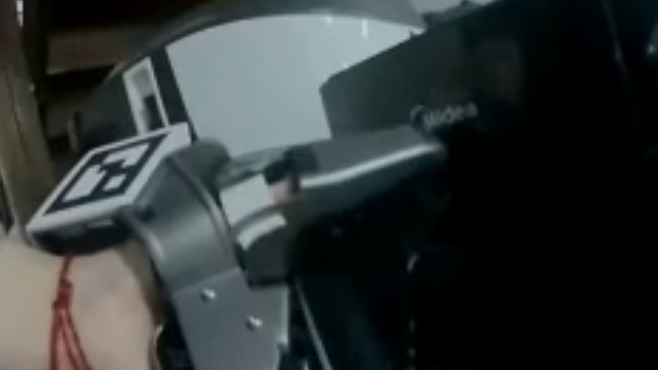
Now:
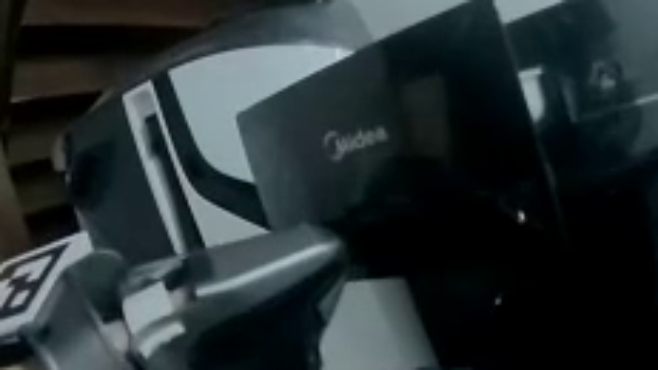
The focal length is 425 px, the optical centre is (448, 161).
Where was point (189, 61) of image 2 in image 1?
[188, 34]
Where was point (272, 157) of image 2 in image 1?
moved
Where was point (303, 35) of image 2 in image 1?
[320, 4]
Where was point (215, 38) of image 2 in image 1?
[218, 7]
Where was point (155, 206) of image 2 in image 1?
hidden
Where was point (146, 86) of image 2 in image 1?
[145, 64]
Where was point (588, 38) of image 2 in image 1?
out of view
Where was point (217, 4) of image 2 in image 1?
out of view
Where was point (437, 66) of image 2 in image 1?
moved
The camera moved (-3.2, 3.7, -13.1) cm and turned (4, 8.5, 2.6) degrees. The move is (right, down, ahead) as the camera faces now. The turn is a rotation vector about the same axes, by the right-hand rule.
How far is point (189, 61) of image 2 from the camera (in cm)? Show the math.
Same point in image 1: (188, 34)
Lens distortion: too large to triangulate
Depth ≈ 60.7 cm
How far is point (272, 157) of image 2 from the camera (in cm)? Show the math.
Same point in image 1: it moved, so can't triangulate
Depth ≈ 26.7 cm
